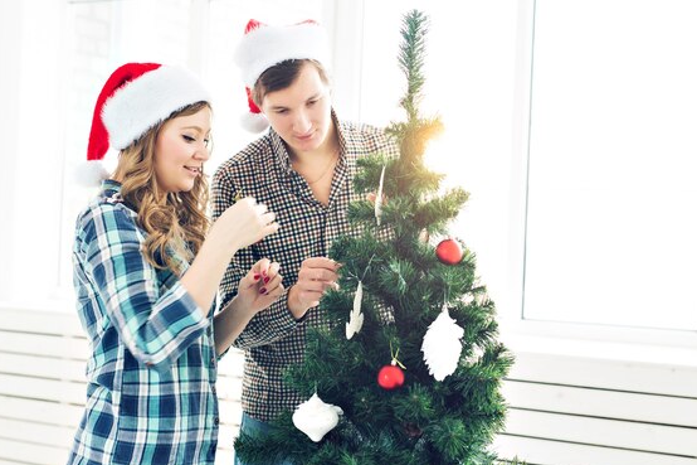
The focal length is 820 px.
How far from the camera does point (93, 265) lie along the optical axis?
4.48 ft

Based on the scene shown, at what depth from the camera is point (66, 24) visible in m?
3.56

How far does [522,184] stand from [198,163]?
4.52 feet

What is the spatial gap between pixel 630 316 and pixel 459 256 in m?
1.45

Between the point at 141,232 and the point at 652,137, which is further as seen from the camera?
the point at 652,137

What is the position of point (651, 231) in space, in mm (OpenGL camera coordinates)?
(925, 4, -2522)

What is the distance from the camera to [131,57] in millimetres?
3473

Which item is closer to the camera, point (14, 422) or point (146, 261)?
point (146, 261)

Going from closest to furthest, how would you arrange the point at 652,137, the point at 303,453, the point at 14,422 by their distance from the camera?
the point at 303,453, the point at 652,137, the point at 14,422

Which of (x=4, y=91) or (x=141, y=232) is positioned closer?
(x=141, y=232)

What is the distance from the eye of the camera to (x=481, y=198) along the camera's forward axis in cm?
272

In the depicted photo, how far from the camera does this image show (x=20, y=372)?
3034 millimetres

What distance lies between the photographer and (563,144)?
2.65 meters

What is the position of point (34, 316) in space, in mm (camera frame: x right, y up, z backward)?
(-1161, -312, -3024)

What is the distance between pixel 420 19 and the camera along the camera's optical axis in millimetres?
1315

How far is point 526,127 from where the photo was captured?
2.64m

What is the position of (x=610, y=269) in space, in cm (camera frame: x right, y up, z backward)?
(82, -11, -257)

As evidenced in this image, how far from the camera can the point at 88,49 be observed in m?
3.57

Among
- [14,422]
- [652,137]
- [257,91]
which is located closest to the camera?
[257,91]

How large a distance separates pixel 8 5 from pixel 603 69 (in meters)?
2.38

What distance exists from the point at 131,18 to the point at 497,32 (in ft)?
5.25

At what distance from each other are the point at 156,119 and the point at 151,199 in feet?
0.54

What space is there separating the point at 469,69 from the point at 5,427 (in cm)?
214
